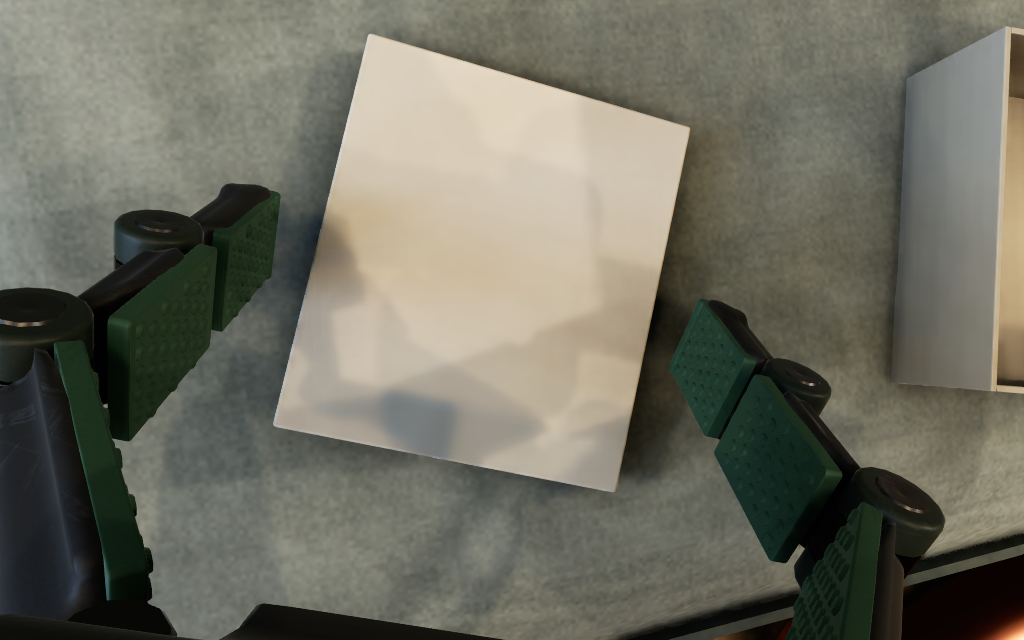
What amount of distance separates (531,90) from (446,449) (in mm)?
108

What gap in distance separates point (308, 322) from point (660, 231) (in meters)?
0.106

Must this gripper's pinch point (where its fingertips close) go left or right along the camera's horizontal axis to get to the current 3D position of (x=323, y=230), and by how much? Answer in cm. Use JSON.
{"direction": "left", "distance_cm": 4.7}

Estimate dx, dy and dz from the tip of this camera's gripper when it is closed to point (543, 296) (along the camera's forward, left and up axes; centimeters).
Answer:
(1.8, -1.5, 0.2)

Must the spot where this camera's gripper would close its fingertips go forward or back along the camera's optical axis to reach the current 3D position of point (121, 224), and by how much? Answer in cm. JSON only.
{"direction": "back", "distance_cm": 4.6}

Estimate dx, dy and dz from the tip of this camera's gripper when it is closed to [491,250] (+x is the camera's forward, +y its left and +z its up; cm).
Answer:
(1.6, 0.0, 1.5)

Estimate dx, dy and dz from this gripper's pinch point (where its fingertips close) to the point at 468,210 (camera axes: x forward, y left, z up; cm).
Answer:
(1.5, 0.7, 2.7)

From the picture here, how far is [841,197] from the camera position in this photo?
0.221 metres

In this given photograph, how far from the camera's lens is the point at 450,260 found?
0.184m

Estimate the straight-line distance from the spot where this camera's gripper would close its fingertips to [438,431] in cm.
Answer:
4.1

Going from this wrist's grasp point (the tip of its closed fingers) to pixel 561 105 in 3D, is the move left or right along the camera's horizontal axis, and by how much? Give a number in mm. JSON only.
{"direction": "right", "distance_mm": 21}

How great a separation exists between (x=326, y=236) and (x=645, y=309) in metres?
0.095

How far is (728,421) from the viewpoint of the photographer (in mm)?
162

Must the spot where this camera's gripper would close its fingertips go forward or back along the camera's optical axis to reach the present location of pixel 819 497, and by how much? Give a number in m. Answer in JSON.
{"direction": "back", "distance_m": 0.050}

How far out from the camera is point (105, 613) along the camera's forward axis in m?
0.049

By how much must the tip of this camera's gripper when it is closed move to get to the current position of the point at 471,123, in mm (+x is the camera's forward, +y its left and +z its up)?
(16, 6, 52)

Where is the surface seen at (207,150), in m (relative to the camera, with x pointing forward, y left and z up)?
(0.190, 0.090, 0.050)

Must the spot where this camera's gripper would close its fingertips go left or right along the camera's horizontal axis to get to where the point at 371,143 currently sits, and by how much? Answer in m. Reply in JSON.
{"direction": "left", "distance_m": 0.034}

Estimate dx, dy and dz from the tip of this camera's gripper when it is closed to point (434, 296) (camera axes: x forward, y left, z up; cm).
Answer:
(1.3, 1.6, 0.2)

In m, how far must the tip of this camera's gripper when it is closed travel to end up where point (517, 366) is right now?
0.025
